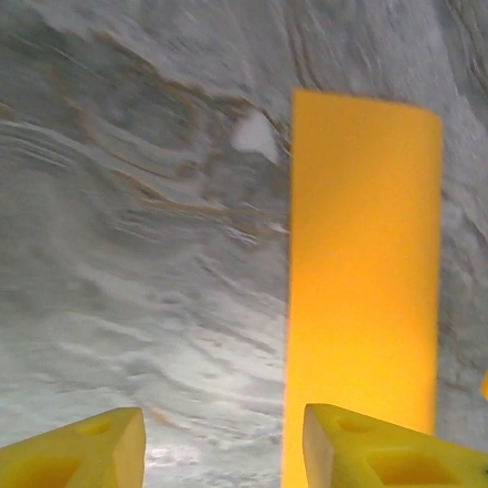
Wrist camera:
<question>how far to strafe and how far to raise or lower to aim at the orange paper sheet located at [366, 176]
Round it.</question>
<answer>Right: 7 centimetres; up: 2 centimetres.</answer>
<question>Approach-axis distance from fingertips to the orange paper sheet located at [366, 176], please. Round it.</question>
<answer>13 centimetres.</answer>
